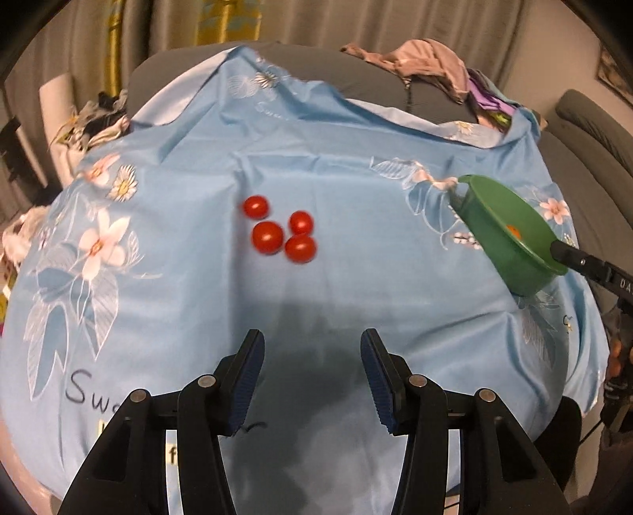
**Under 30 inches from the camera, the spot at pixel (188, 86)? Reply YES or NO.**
YES.

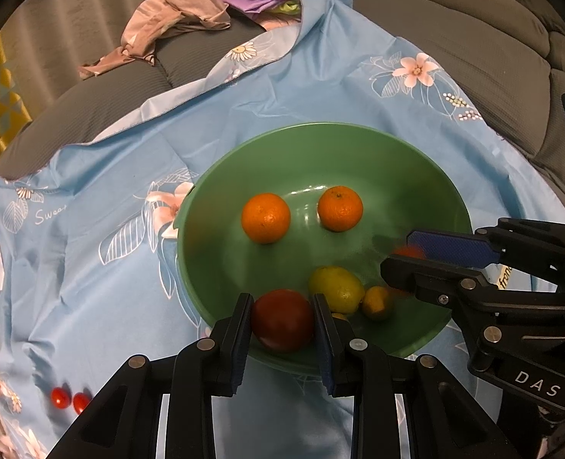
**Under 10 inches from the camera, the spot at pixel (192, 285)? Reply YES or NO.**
YES.

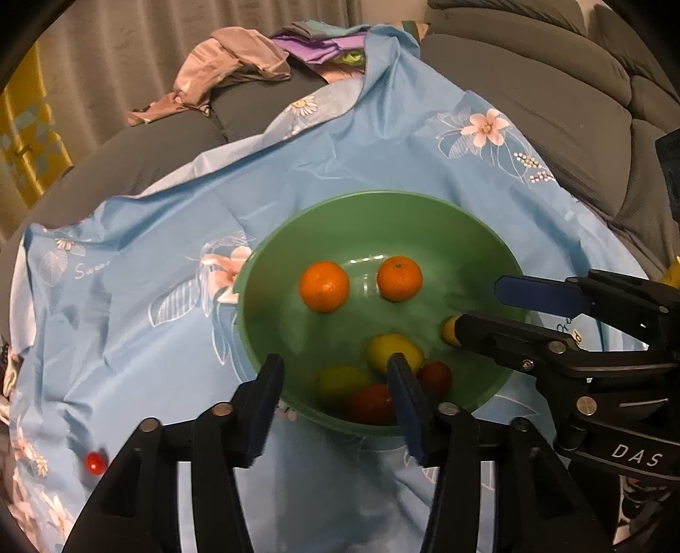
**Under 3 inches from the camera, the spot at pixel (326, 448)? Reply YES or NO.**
NO.

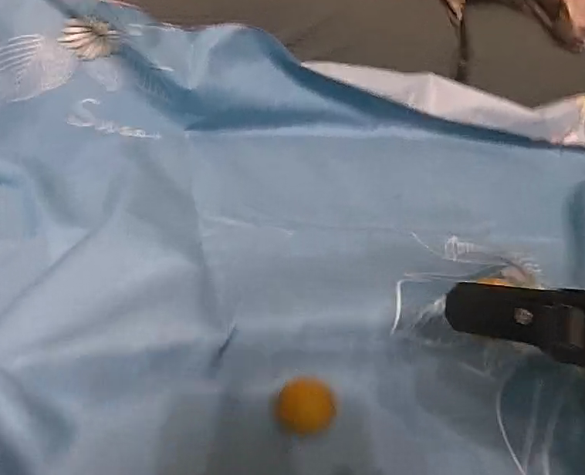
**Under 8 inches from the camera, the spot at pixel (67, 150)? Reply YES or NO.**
NO.

